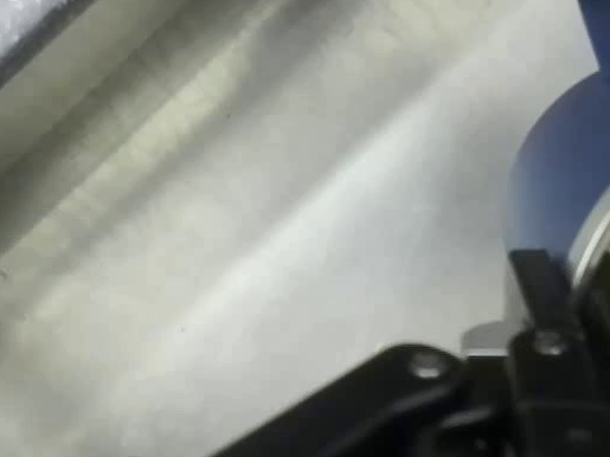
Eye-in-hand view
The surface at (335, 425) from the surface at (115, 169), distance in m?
0.242 m.
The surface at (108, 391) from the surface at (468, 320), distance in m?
0.141 m.
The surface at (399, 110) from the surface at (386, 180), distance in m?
0.028 m.
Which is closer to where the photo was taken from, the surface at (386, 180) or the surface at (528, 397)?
The surface at (528, 397).
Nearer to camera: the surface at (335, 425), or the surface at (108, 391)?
The surface at (335, 425).
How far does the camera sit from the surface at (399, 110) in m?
0.335 m.
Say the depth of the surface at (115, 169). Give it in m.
0.333 m.
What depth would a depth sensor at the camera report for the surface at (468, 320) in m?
0.345 m.
